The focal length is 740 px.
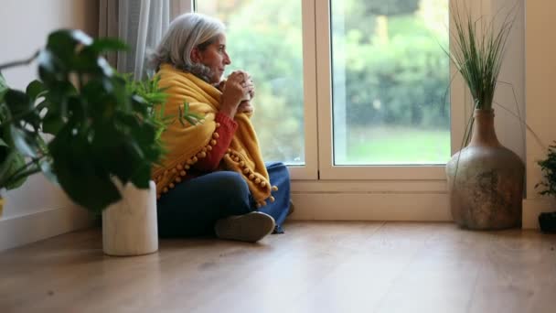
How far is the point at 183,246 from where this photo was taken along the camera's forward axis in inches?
98.2

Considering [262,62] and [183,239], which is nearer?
[183,239]

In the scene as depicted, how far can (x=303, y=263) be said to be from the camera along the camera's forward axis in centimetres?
214

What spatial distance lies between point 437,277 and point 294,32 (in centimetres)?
151

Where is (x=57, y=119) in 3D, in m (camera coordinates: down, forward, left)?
(-0.05, 1.05, 0.31)

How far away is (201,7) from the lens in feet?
10.6

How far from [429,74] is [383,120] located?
10.3 inches

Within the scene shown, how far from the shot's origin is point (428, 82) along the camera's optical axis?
298 cm

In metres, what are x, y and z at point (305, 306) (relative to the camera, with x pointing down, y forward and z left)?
(0.33, 1.64, -0.06)

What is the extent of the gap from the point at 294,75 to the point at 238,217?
83 centimetres

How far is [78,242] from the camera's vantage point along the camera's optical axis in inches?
105

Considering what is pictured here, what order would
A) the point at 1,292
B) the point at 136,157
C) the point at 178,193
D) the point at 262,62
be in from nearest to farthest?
the point at 136,157 < the point at 1,292 < the point at 178,193 < the point at 262,62

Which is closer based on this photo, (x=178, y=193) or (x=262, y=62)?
(x=178, y=193)

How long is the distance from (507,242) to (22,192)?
168cm

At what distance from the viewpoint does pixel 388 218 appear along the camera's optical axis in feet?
9.86

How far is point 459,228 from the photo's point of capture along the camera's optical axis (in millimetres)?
2734

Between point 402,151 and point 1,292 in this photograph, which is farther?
point 402,151

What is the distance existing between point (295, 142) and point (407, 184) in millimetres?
507

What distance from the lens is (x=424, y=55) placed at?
2.98 meters

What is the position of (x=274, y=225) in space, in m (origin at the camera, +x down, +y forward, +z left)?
(0.23, 2.49, 0.01)

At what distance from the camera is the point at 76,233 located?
2861 mm

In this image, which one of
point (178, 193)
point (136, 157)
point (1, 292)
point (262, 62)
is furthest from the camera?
point (262, 62)

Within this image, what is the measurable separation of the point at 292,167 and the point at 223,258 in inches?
37.1
